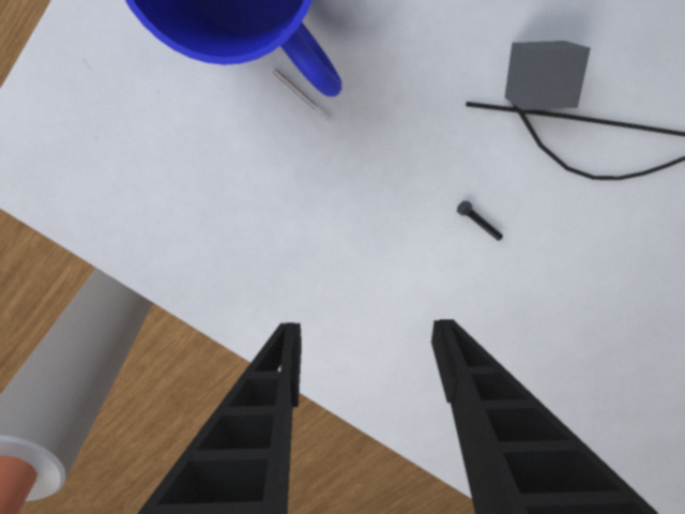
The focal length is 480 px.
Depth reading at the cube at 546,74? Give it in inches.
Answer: 10.4 inches
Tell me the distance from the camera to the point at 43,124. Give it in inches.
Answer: 11.7 inches
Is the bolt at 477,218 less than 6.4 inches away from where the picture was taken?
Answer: no
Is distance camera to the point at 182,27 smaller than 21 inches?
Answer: yes
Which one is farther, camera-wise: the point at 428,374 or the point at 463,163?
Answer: the point at 428,374
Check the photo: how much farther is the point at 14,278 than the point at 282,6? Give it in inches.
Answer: 43.3 inches
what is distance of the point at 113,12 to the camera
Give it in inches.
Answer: 10.6 inches
